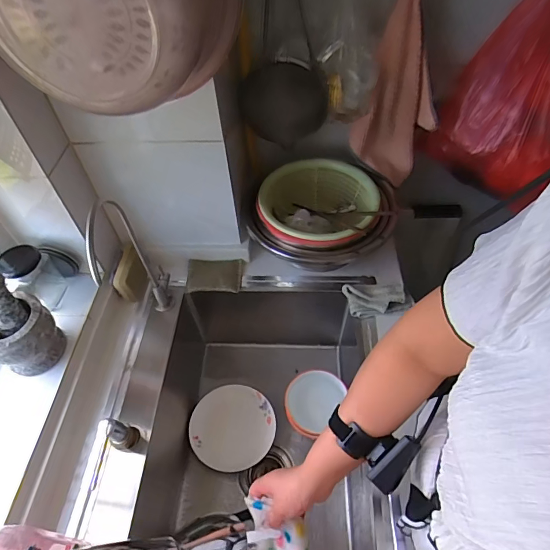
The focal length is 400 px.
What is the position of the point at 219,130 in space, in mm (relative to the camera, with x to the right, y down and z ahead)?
(-89, -229, 639)

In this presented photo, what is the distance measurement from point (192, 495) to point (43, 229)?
0.58m

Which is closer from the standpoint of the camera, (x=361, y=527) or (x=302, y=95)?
(x=361, y=527)

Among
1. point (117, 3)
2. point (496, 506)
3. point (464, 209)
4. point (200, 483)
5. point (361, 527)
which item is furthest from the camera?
point (464, 209)

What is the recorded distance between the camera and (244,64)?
2.420 feet

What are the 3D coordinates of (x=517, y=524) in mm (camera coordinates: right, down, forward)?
(148, 152, 238)

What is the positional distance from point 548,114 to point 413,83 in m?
0.25

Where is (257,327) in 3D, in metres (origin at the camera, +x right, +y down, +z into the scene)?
(-0.045, 0.135, 1.022)

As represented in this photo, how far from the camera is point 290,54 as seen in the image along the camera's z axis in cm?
76.2

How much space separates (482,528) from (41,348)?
613 mm

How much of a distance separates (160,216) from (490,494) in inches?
27.74

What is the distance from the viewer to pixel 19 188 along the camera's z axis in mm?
692

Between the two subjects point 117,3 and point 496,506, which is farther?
point 117,3

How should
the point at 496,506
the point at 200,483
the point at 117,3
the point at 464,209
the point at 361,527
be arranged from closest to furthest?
the point at 496,506 → the point at 117,3 → the point at 361,527 → the point at 200,483 → the point at 464,209

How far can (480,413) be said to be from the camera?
276 millimetres

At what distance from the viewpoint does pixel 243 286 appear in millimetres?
832

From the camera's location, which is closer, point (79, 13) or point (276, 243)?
point (79, 13)

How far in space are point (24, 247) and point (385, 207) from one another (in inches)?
28.09

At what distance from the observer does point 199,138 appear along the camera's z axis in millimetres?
656

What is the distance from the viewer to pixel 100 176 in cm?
72.5

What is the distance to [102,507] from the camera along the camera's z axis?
0.85 m

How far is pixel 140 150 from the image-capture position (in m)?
0.69

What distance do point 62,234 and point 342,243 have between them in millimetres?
523
